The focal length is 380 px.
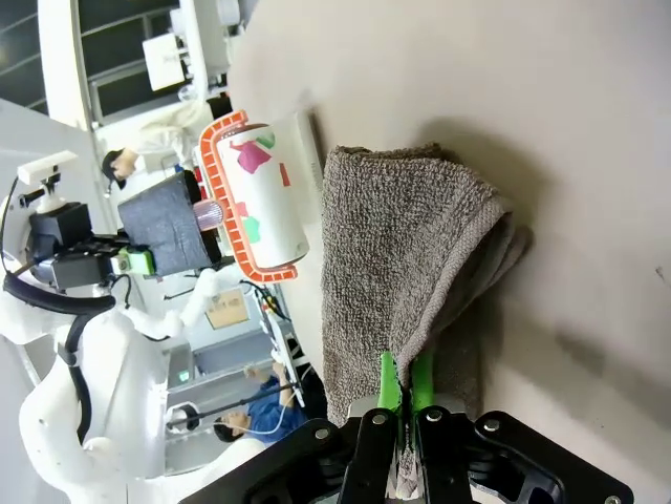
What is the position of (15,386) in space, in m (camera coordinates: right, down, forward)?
(-1.965, 0.768, 1.709)

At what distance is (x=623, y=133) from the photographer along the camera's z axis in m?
0.071

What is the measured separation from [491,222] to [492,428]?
0.187 feet

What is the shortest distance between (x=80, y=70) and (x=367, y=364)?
618.0 centimetres

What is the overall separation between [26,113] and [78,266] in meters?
3.901

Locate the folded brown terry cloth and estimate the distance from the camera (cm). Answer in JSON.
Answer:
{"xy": [408, 253], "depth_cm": 12.5}

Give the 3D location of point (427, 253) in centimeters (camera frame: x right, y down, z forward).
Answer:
(3.1, -0.3, 11.9)

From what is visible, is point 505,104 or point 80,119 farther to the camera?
point 80,119

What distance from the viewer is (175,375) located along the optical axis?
5080 millimetres

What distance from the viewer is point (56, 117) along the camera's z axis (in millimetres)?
4147

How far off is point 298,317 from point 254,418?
2001 mm

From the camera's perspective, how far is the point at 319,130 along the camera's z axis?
27.9cm

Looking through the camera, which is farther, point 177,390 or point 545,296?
point 177,390

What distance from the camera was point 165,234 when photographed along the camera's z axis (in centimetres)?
30.6

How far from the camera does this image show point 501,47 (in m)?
0.099

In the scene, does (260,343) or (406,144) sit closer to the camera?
(406,144)

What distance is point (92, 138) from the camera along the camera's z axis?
15.250 ft

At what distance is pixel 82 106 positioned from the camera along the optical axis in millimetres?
4264
